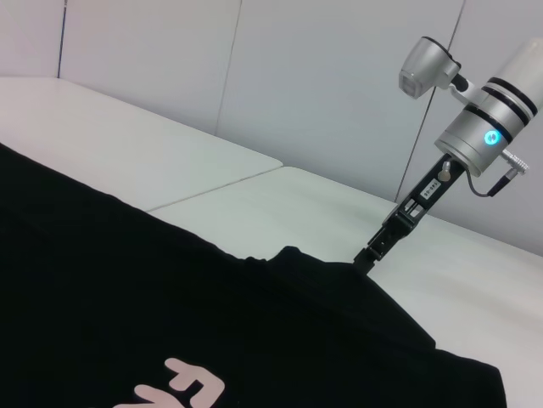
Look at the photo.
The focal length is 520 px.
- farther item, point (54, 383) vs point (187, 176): point (187, 176)
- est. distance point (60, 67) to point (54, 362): 903 millimetres
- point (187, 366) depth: 355 millimetres
